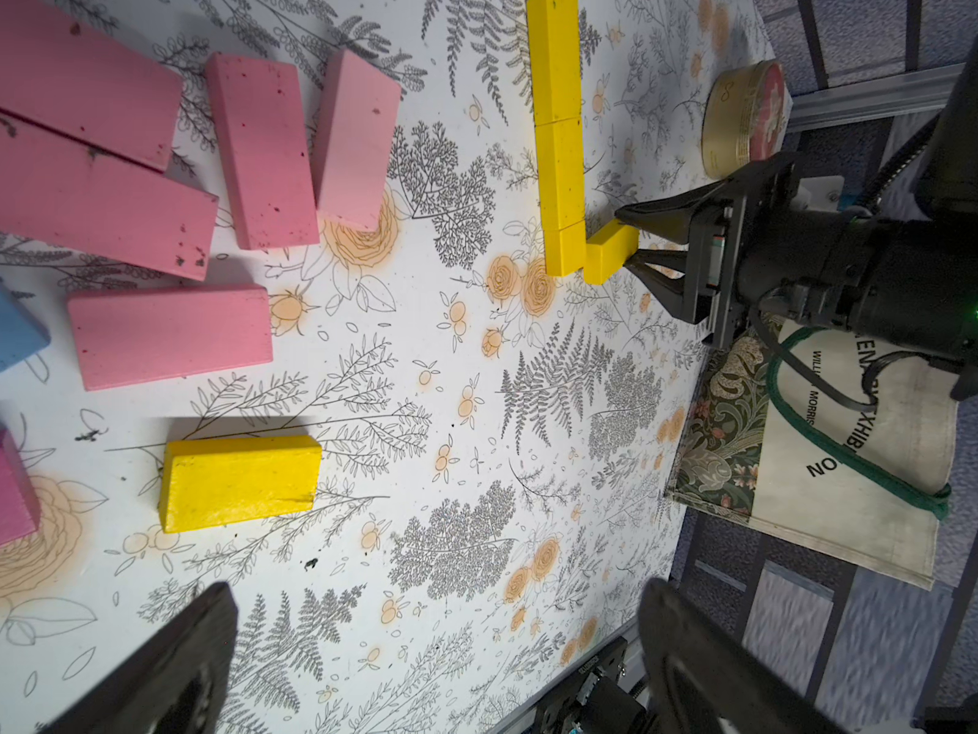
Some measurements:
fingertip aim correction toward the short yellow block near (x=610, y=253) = 13.6 cm right and 1.7 cm up.
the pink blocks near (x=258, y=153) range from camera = 14.9 cm.
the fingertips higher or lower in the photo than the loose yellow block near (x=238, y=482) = Lower.
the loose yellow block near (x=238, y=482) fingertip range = 10.9 cm.
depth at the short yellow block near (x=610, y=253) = 31.3 cm.
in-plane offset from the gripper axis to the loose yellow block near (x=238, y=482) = 7.9 cm left and 2.9 cm down.
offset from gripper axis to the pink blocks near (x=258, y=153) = 6.3 cm left and 8.5 cm up.
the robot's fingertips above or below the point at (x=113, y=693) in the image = Above.
